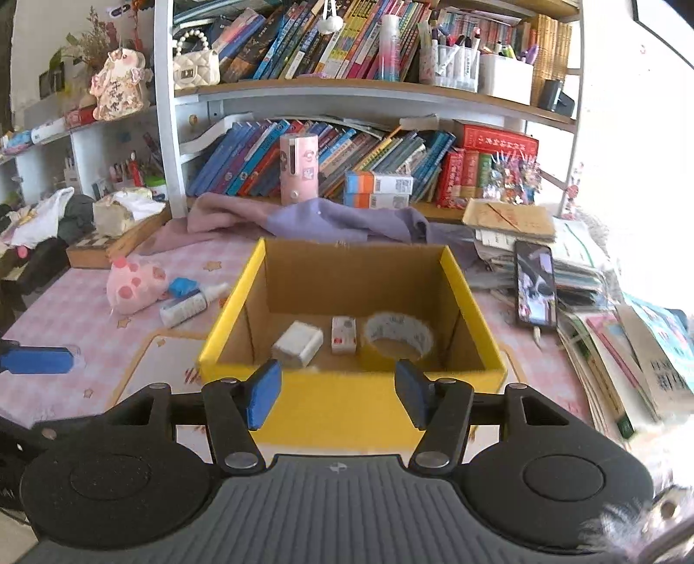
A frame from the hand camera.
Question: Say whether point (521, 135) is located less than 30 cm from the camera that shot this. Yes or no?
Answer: no

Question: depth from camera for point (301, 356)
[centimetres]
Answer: 36 cm

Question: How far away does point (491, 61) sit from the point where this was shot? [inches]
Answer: 19 in

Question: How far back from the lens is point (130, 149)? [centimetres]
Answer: 90 cm

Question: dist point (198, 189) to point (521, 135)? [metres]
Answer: 0.85 m

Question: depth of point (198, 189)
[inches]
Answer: 30 in

